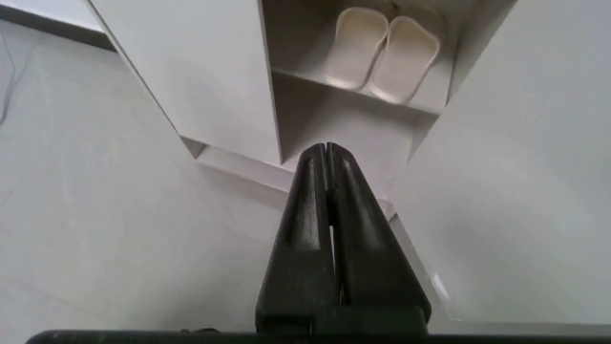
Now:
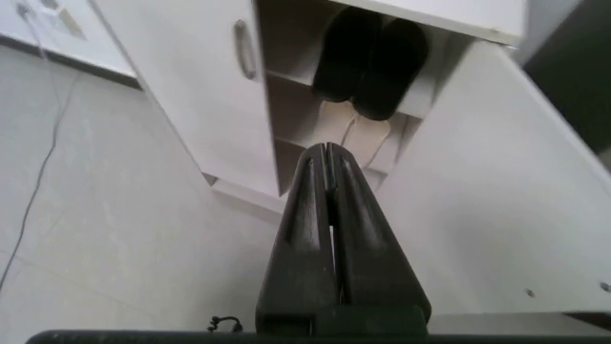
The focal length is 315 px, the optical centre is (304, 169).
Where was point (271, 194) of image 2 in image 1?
[271, 162]
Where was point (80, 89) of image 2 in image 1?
[42, 52]
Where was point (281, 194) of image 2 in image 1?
[283, 161]
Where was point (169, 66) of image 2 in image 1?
out of view
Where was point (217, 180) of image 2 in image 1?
[203, 148]
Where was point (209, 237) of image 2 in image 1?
[192, 223]
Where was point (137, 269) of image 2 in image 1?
[99, 265]
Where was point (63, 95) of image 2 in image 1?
[21, 59]
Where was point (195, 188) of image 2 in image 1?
[175, 164]
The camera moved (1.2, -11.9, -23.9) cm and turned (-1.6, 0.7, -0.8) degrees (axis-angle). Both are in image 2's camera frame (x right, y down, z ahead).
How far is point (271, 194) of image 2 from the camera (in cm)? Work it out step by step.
Match in image 1: (271, 162)
Lens distortion: small
Without the rotation = (271, 162) rotated by (1.6, -0.7, 0.8) degrees = (267, 153)
Shift in y = 153 − 194 = -41 px
Pixels from centre = 153 − 169 = -16 px
Depth = (focal length × move down − pixels from centre × move ahead) ÷ shift = (315 × (-11.9) − (-16) × (-23.9)) ÷ (-41) = (-3748.5 − 382.4) ÷ (-41) = -4130.9 ÷ (-41) = 100.8 cm
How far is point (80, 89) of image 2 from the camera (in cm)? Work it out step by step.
Match in image 1: (42, 52)
Lens distortion: small
Without the rotation = (42, 52) rotated by (1.6, -0.7, 0.8) degrees = (34, 37)
Shift in y = 37 − 89 = -52 px
Pixels from centre = 37 − 169 = -132 px
Depth = (focal length × move down − pixels from centre × move ahead) ÷ shift = (315 × (-11.9) − (-132) × (-23.9)) ÷ (-52) = (-3748.5 − 3154.8) ÷ (-52) = -6903.3 ÷ (-52) = 132.8 cm
